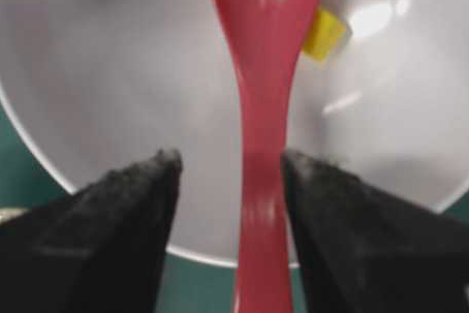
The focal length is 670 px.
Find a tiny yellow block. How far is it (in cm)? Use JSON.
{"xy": [326, 33], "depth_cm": 21.6}
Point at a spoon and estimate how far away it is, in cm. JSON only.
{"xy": [264, 12], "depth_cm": 21.3}
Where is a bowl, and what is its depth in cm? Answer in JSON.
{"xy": [103, 43], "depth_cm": 21.3}
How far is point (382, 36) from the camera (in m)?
0.22
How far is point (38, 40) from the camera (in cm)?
19.3
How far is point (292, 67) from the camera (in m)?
0.21
